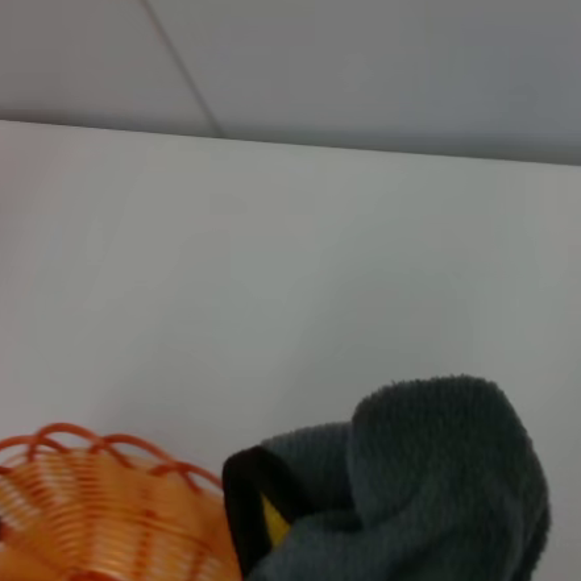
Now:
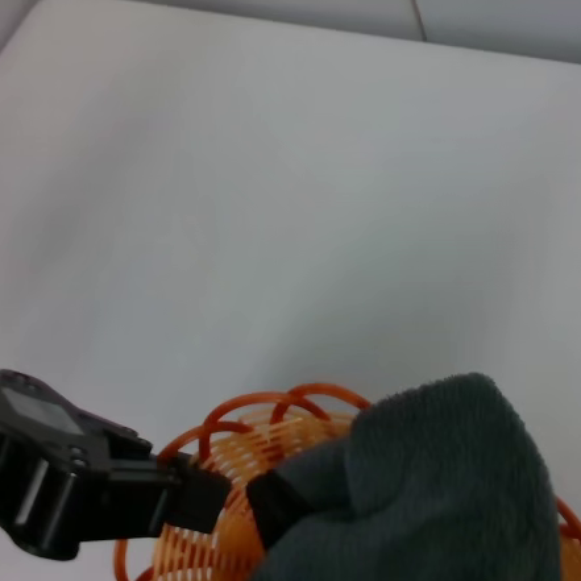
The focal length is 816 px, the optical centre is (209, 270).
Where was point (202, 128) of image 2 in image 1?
[33, 225]
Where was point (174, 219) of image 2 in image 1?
[8, 308]
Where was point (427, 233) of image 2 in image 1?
[222, 300]
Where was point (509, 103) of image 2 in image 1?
[283, 185]
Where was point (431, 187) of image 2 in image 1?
[224, 260]
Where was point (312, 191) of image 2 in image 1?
[128, 272]
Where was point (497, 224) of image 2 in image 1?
[275, 286]
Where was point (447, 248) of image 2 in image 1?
[237, 310]
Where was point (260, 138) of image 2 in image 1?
[83, 230]
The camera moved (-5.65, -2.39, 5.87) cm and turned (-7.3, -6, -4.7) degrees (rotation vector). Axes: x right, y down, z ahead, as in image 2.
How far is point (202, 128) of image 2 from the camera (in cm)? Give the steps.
Same point in image 1: (33, 225)
Lens distortion: small
With the camera's turn undone = (33, 225) rotated by (7.3, 6, 4.7) degrees = (127, 110)
Disparity in x = 127 - 202 = -75 px
Pixels from centre = 127 - 209 = -82 px
Depth = (focal length * move right - pixels from centre * move ahead) / disparity = (816 * (-5.65) - (-82) * 5.87) / (-75) = (-4610.4 - (-481.34)) / (-75) = -4129.06 / (-75) = 55.1 cm
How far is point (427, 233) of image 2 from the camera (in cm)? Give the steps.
Same point in image 1: (222, 300)
Lens distortion: small
With the camera's turn undone = (222, 300) rotated by (7.3, 6, 4.7) degrees = (310, 200)
Disparity in x = 310 - 427 = -117 px
Pixels from centre = 310 - 209 = 101 px
Depth = (focal length * move right - pixels from centre * move ahead) / disparity = (816 * (-5.65) - 101 * 5.87) / (-117) = (-4610.4 - 592.87) / (-117) = -5203.27 / (-117) = 44.5 cm
